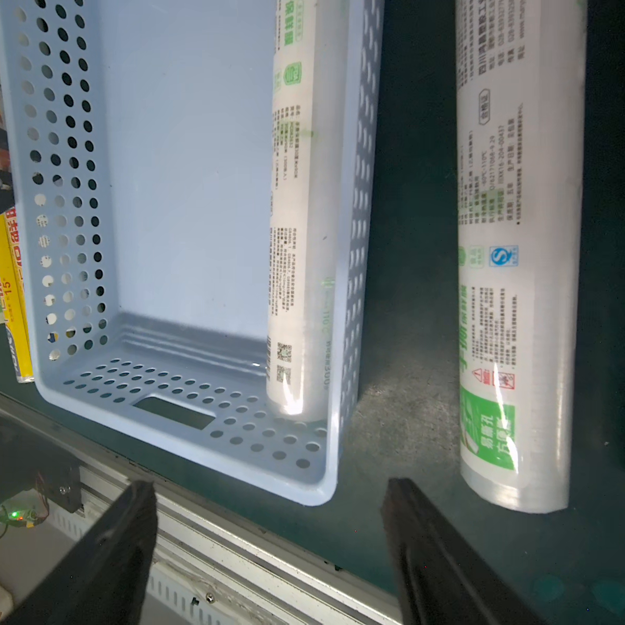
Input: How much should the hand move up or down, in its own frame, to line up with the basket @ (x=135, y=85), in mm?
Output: Up: 110 mm.
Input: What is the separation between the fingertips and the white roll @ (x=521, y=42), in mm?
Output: 189 mm.
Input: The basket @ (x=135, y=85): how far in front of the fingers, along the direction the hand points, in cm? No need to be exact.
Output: 27 cm.
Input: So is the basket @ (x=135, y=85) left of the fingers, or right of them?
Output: Left.
